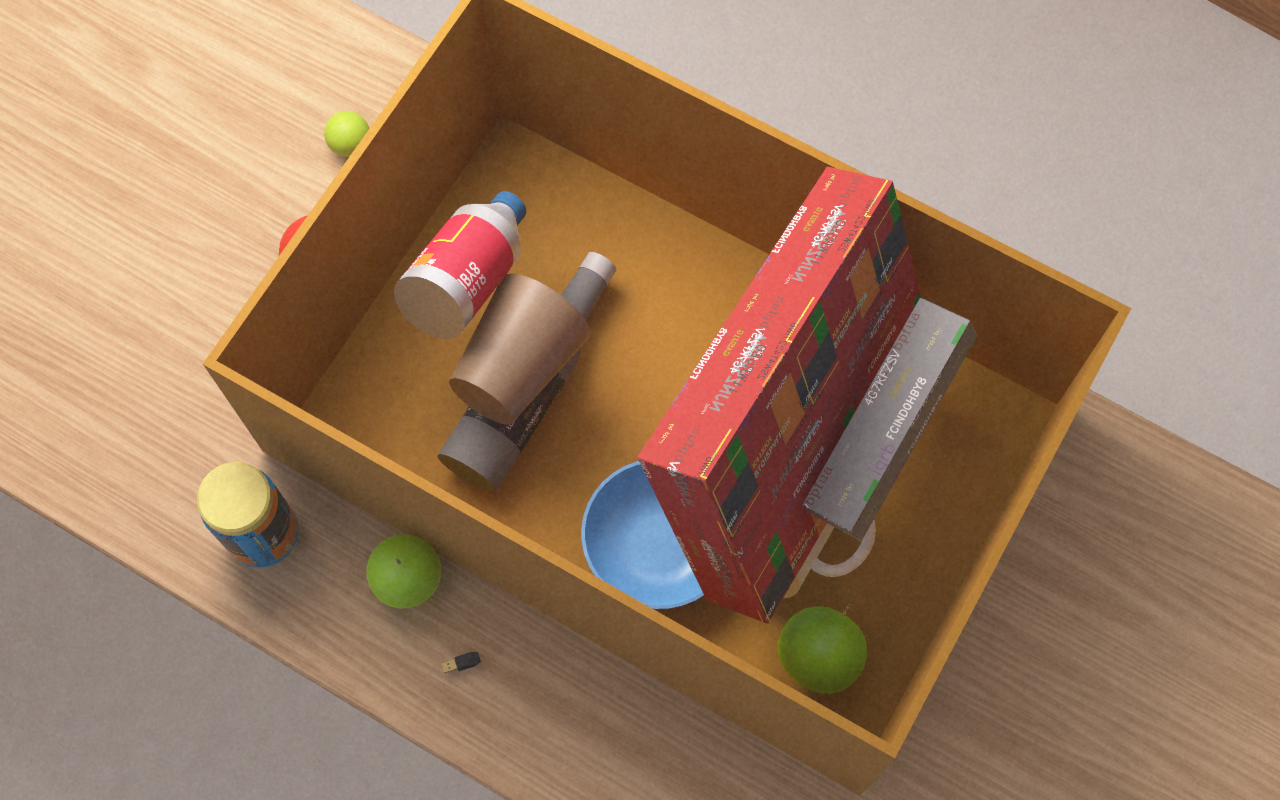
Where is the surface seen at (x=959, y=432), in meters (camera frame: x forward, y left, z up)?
(1.545, -0.284, -0.029)

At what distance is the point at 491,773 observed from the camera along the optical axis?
145.0cm

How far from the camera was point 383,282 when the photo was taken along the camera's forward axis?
1.590m

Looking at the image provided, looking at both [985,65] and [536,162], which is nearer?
[536,162]

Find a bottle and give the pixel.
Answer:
(461, 266)

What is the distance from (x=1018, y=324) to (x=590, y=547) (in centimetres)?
40.8

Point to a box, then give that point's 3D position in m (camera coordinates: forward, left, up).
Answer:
[891,419], at (1.339, -0.194, -0.015)

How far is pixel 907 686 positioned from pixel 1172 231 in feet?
3.850

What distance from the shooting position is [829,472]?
4.408 ft

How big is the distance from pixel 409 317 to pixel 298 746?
0.940 m

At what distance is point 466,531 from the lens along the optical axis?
1357 millimetres

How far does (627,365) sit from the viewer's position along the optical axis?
156.9cm

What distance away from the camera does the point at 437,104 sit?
4.902 feet

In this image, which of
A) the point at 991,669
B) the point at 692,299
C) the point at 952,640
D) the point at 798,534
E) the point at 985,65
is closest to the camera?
the point at 952,640

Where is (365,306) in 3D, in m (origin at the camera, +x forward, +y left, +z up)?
(1.578, 0.250, 0.085)

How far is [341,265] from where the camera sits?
58.15 inches

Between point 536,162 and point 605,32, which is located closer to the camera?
point 536,162

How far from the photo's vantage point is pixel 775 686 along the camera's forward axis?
125.3 cm

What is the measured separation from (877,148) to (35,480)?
1337 mm
